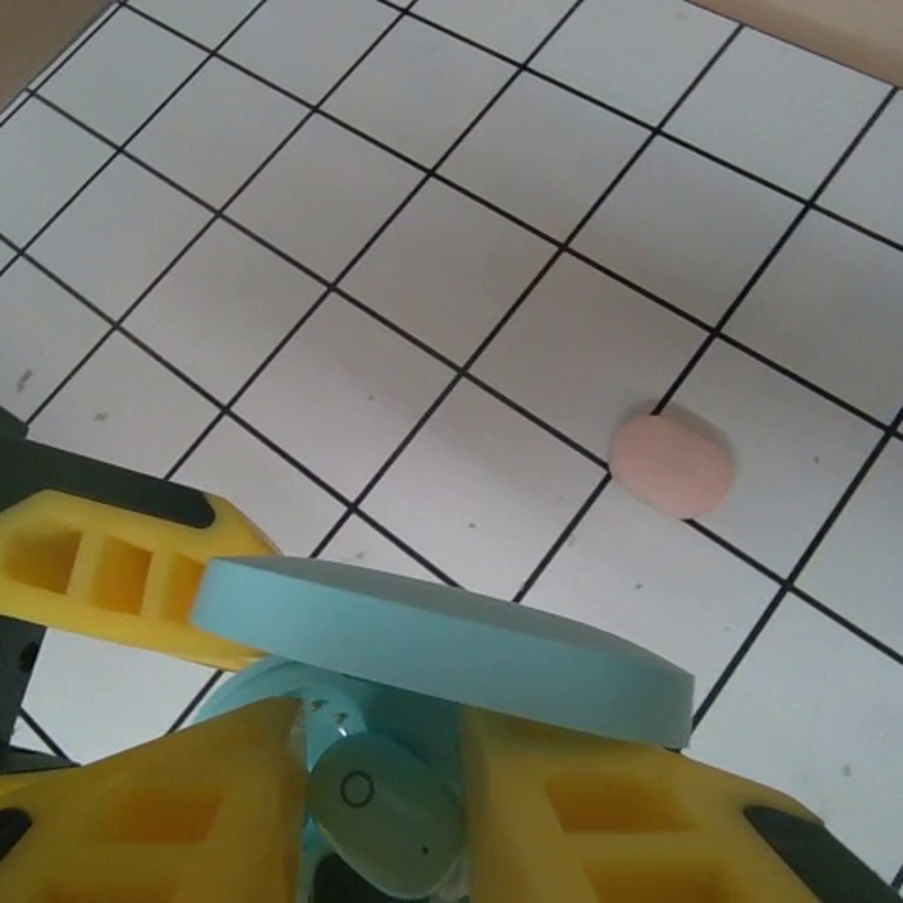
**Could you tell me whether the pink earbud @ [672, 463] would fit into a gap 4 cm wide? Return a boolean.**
false

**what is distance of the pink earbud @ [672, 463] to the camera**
roughly 37.1 cm

